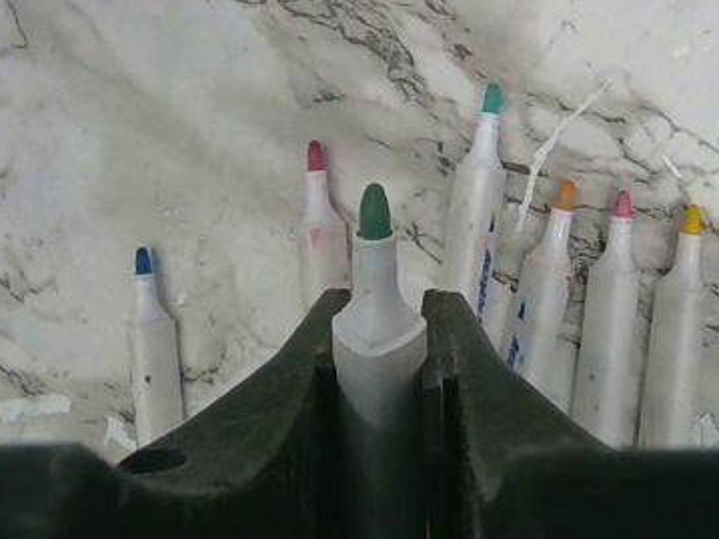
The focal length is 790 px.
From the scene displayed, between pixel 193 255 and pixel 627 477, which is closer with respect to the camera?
pixel 627 477

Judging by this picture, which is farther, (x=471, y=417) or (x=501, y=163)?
(x=501, y=163)

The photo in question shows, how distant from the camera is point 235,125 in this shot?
0.679 ft

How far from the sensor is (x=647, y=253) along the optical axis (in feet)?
0.635

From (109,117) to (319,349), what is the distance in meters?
0.128

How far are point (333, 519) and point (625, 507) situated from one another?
0.070 metres

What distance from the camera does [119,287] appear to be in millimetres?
221

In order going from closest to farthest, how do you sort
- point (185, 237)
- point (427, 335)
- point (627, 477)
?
point (627, 477)
point (427, 335)
point (185, 237)

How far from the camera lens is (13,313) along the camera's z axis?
22.8 cm

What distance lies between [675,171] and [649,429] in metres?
0.065

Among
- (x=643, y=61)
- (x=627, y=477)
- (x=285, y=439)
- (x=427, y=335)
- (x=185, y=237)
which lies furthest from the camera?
(x=185, y=237)

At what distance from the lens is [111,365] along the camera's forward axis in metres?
0.226

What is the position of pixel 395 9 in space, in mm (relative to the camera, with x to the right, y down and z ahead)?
(9, -65, 194)

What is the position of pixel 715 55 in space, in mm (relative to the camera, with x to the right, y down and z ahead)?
(87, -52, 182)

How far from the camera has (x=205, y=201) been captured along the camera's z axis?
212 millimetres

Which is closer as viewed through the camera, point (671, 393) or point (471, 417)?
point (471, 417)

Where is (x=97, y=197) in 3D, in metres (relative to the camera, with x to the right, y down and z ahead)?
(-0.070, -0.020, 0.218)

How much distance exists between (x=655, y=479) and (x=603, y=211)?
0.556 ft

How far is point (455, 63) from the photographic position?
0.635 feet

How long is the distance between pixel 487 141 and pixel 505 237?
0.086ft

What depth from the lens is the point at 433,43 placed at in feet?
0.635

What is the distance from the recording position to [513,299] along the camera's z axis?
201mm
